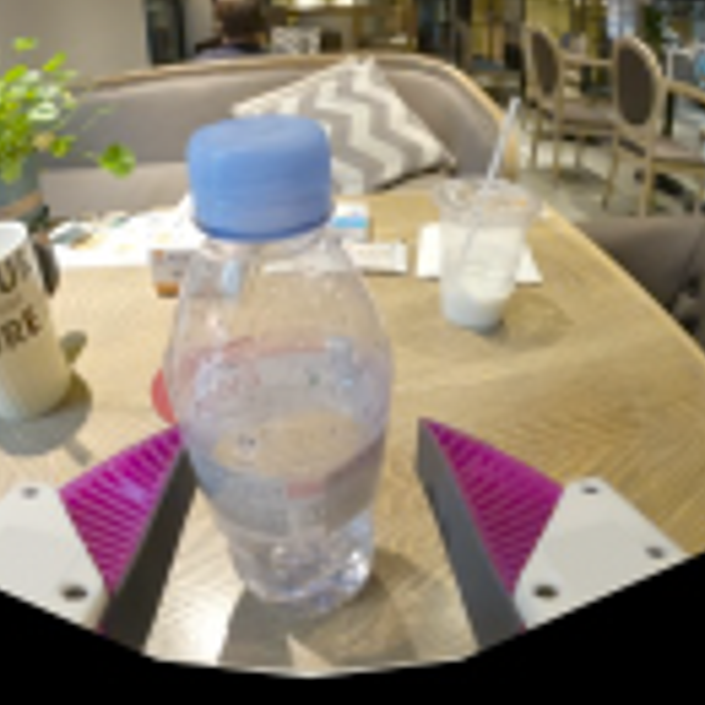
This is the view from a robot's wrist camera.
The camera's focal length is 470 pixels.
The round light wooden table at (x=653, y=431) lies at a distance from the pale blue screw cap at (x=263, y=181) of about 0.327 meters.
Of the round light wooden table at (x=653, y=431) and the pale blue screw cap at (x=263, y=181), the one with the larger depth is the round light wooden table.
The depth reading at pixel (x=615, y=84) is 1.906 meters.
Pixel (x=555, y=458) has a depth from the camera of 0.284 meters.
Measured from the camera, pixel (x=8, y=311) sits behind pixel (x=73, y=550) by 0.167 meters.
